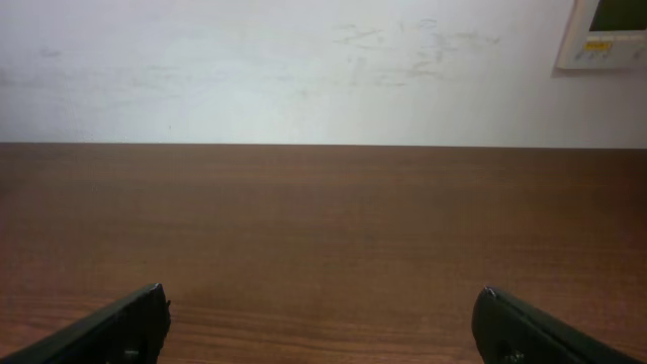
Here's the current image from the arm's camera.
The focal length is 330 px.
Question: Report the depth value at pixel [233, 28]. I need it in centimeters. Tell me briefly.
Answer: The depth of pixel [233, 28] is 54.9 centimeters.

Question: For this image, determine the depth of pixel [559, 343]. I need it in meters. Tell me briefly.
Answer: From where the picture was taken, pixel [559, 343] is about 0.063 meters away.

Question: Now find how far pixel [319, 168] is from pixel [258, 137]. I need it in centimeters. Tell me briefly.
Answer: A straight line from pixel [258, 137] to pixel [319, 168] would be 16.3 centimeters long.

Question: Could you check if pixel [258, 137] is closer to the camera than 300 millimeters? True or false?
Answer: False

